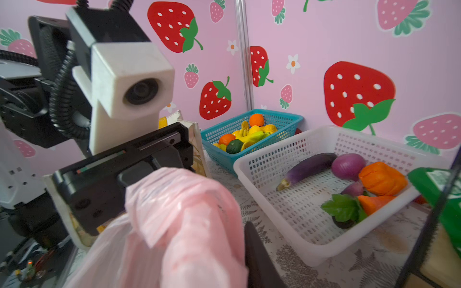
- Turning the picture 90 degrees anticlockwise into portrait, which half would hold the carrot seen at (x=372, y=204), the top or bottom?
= top
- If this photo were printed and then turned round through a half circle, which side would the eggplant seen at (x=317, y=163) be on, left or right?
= left
